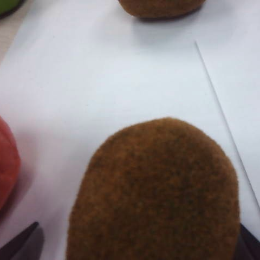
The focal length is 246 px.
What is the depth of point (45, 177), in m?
0.14
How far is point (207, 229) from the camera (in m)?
0.07
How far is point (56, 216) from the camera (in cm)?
12.5
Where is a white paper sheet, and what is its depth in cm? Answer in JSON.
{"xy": [118, 81], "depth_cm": 16.5}
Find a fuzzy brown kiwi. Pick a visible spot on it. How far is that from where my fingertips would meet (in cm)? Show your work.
Where the fingertips would meet: pixel (137, 225), depth ≈ 9.6 cm
Fuzzy brown kiwi: pixel (157, 195), depth ≈ 7.2 cm
Ahead = object depth - fingertip depth = 7.2 - 9.6 = -2.4 cm
Right of the fingertips ≈ 0.8 cm
Down from the fingertips ≈ -1.8 cm
Straight-line distance = √(ahead² + right² + down²) = √((-2.4)² + 0.8² + (-1.8)²) = 3.1 cm
